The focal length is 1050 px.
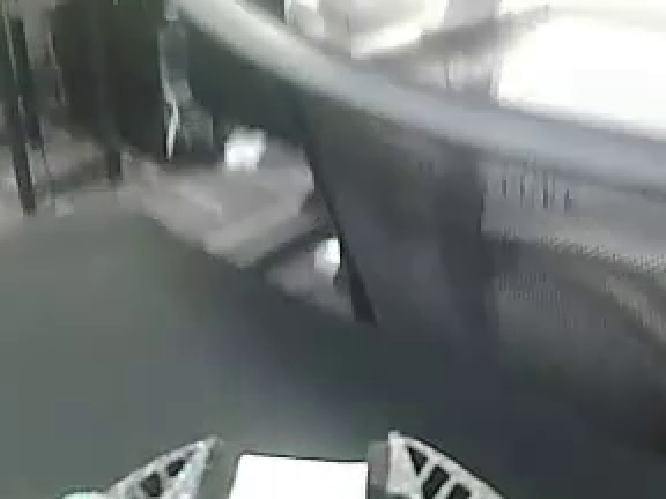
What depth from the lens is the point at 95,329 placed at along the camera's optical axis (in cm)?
62.6

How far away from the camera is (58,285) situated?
2.198ft

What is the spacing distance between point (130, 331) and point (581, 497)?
0.281 meters

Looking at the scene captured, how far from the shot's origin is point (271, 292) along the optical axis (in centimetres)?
65.5

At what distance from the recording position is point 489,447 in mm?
525

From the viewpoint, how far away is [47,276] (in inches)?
26.71

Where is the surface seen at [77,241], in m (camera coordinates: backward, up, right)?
(-0.716, 0.005, -0.172)

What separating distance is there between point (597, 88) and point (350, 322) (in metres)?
0.207

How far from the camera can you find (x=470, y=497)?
117mm

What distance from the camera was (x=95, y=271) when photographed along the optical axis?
2.240ft

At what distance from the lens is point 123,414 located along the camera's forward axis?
55.6 cm

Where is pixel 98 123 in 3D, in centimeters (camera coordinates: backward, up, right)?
(-240.7, 28.1, -52.6)

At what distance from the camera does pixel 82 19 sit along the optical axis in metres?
2.289

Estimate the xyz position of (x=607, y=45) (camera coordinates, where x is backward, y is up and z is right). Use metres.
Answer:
(-0.500, 0.097, 0.130)
